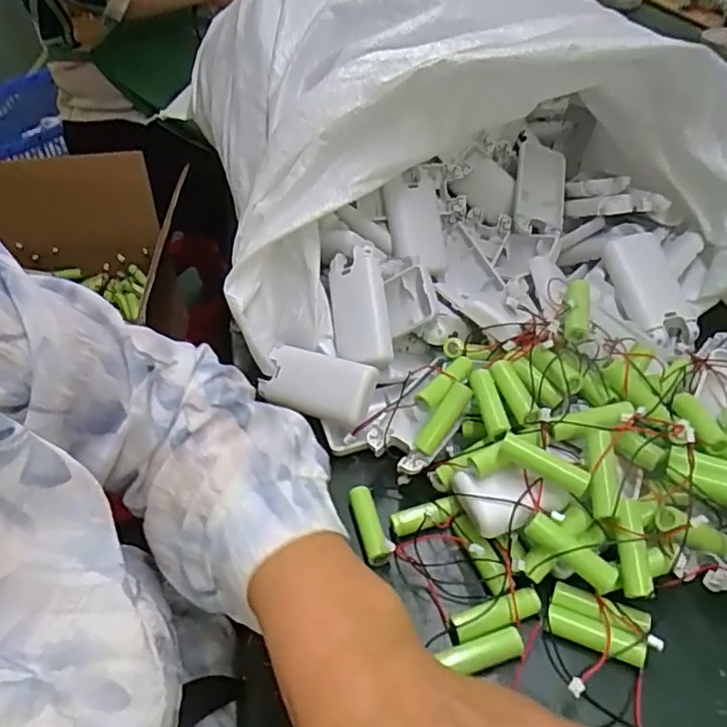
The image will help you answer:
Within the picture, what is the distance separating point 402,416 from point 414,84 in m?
0.228

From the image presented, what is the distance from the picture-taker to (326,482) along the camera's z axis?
314 millimetres

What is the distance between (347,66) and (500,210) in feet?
0.610

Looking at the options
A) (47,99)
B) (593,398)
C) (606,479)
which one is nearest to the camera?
(606,479)

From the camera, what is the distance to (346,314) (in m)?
0.444

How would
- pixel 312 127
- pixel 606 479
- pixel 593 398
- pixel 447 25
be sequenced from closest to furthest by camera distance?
pixel 606 479 → pixel 593 398 → pixel 312 127 → pixel 447 25

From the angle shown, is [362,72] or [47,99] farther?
[47,99]

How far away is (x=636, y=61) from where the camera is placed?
1.403ft

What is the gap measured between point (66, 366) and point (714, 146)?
0.458 meters

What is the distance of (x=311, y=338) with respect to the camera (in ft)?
1.436

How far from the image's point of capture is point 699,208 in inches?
18.19

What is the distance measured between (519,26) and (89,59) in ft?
2.571

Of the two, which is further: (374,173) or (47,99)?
(47,99)

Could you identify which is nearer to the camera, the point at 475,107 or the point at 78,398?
the point at 78,398

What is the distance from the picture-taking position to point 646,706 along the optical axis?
0.292 meters

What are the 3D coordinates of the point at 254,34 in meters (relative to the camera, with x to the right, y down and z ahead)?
(-0.095, -0.287, 0.516)

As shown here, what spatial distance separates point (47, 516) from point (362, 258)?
0.279 metres

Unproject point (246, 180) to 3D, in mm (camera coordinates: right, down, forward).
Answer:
(-100, -156, 503)

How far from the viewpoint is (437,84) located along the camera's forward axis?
42.2 centimetres

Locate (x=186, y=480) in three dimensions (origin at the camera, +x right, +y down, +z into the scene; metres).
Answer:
(-0.089, 0.059, 0.298)

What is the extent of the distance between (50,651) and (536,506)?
0.785 ft

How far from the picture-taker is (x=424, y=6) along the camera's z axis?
454 mm

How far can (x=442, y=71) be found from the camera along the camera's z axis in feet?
1.344
